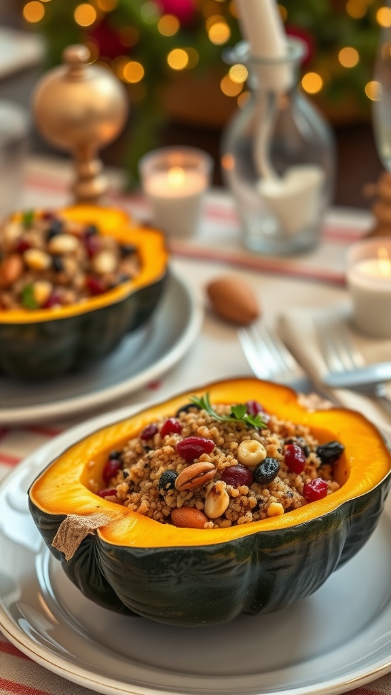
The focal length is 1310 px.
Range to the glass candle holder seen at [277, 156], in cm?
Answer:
81.5 centimeters
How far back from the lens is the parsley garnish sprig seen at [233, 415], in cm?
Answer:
54.4 centimeters
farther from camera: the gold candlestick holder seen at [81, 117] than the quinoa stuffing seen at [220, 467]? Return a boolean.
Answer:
true
